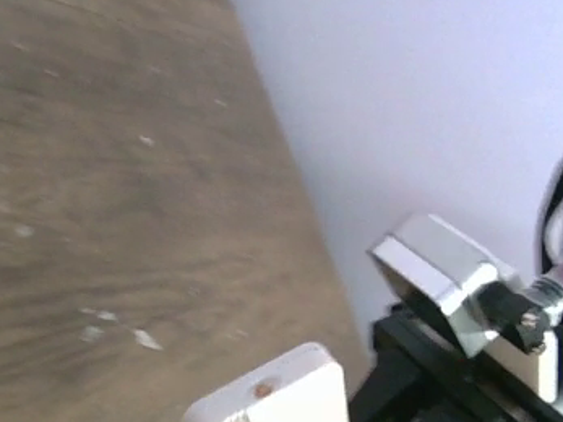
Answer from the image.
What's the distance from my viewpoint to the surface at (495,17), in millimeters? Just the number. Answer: 748
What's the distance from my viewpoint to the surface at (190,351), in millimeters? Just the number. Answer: 425
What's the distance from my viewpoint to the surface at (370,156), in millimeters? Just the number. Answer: 795
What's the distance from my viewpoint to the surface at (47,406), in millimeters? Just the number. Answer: 294
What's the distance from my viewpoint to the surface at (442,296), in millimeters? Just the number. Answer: 211
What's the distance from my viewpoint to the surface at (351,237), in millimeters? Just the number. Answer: 804
